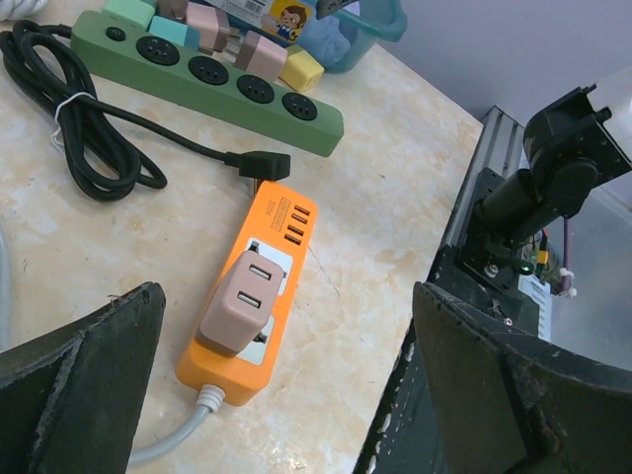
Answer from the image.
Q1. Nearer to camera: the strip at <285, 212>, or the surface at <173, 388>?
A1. The surface at <173, 388>

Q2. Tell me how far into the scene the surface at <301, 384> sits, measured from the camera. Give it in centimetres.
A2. Approx. 27.8cm

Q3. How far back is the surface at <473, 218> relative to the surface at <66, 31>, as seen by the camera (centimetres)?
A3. Approx. 13.7cm

